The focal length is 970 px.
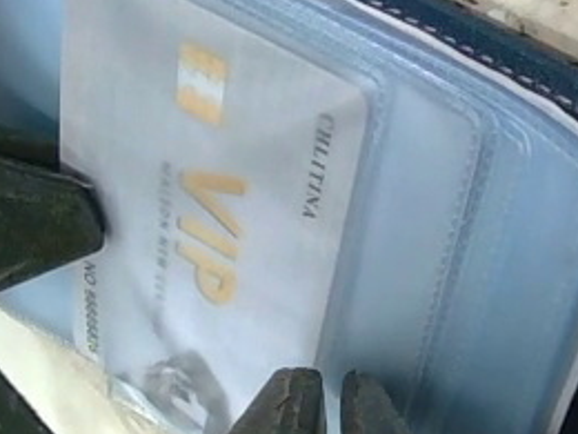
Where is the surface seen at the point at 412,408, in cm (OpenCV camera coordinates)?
(1.8, 2.8, 13.9)

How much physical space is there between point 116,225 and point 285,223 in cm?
3.9

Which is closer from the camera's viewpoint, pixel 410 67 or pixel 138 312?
pixel 410 67

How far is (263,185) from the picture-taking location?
0.470ft

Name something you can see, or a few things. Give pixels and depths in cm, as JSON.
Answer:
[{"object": "credit card", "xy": [201, 223], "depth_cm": 15.5}]

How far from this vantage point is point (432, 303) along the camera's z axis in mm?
131

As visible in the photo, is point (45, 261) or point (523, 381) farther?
point (45, 261)

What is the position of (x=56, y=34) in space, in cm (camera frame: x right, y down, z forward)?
(-3.8, -3.0, 16.6)

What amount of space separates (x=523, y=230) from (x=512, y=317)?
0.01 meters

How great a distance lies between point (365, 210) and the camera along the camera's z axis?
0.438 feet

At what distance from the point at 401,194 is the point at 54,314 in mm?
93

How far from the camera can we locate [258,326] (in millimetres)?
157

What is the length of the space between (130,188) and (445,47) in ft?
0.21

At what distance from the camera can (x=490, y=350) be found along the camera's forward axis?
0.12m

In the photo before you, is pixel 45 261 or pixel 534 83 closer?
pixel 534 83

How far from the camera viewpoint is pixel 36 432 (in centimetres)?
26.5

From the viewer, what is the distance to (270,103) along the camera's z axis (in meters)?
0.14

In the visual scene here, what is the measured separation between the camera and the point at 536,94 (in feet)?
0.37
